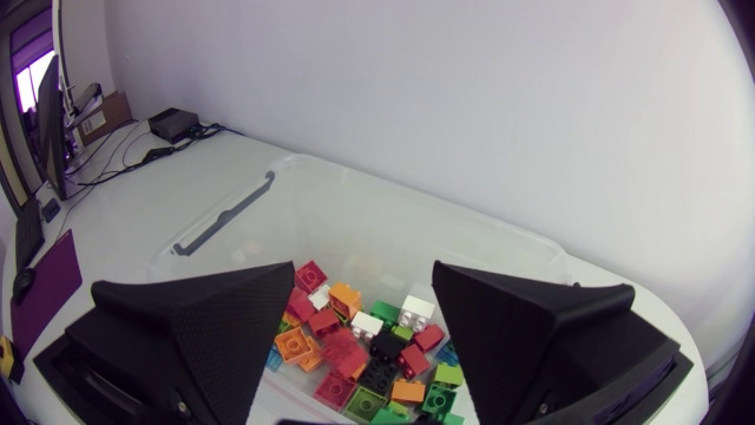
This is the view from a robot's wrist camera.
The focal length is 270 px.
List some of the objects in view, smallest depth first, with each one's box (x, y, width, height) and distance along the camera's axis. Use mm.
- green toy brick: [343, 386, 44, 38]; 208 mm
- orange toy brick: [390, 379, 36, 24]; 212 mm
- red toy brick: [314, 373, 42, 39]; 218 mm
- green toy brick: [433, 362, 31, 28]; 220 mm
- red toy brick: [396, 344, 35, 35]; 236 mm
- orange toy brick: [275, 327, 39, 37]; 239 mm
- white toy brick: [399, 295, 36, 38]; 253 mm
- clear plastic bin: [149, 155, 420, 266]; 255 mm
- red toy brick: [413, 323, 32, 30]; 258 mm
- red toy brick: [308, 308, 32, 30]; 266 mm
- orange toy brick: [329, 282, 32, 38]; 270 mm
- white toy brick: [350, 312, 33, 30]; 272 mm
- white toy brick: [308, 283, 22, 27]; 289 mm
- red toy brick: [295, 261, 32, 33]; 303 mm

